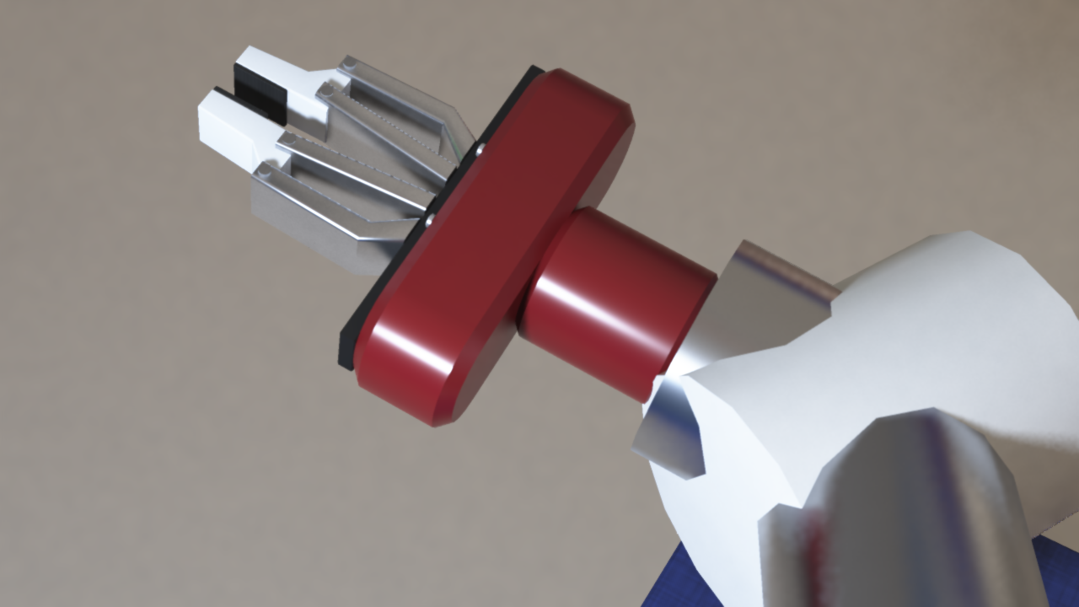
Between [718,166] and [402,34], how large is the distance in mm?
404

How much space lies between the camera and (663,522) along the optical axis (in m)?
1.618

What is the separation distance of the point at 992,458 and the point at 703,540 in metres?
0.110

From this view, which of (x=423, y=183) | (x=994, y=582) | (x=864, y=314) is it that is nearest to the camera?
(x=994, y=582)

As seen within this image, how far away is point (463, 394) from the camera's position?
0.561m

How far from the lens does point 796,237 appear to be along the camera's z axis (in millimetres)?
1829

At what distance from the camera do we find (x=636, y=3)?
203.6 centimetres

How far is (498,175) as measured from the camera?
578 millimetres

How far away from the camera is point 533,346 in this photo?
5.693ft

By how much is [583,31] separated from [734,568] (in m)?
1.488

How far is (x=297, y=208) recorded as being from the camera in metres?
0.580

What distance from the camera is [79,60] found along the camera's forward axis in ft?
6.428

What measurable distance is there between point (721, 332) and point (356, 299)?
1.245 meters

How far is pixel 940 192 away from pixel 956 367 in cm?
138.0

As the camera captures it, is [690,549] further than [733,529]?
Yes

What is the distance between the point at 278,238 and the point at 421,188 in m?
1.248

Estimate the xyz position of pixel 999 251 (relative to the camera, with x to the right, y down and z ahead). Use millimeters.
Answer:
(150, -17, 563)

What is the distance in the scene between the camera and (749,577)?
1.854ft

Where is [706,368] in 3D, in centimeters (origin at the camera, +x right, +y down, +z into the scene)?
(5.2, 2.0, 54.1)

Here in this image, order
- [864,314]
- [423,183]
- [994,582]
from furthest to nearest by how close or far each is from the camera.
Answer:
[423,183] → [864,314] → [994,582]

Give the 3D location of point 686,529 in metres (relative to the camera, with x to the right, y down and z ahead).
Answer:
(0.051, 0.078, 0.597)

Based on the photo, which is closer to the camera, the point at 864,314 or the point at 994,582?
the point at 994,582
